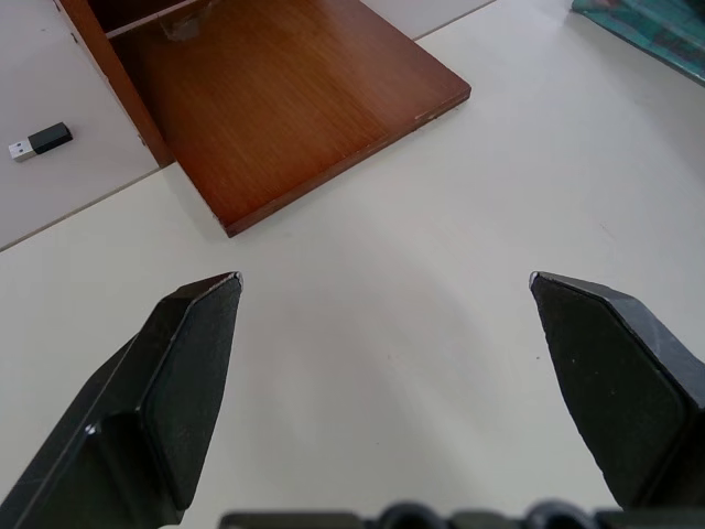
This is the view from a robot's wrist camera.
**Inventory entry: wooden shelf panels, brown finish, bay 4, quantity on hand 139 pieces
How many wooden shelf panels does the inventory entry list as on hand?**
139 pieces

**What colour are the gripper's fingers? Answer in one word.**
Black

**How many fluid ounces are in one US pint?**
There are 16 US fluid ounces in one US pint.

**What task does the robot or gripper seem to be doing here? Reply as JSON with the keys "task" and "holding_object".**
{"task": "moving an open, empty gripper over a white table with a few items on it", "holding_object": false}

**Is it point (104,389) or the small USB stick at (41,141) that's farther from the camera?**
The small USB stick at (41,141) is the more distant one.

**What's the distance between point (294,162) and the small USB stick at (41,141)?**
Somewhere around 15.9 cm.

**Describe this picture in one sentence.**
An open black gripper is above a white tabletop, with a brown wooden box or shelf, a small black and silver stick, and a teal patterned item near the top of the view.

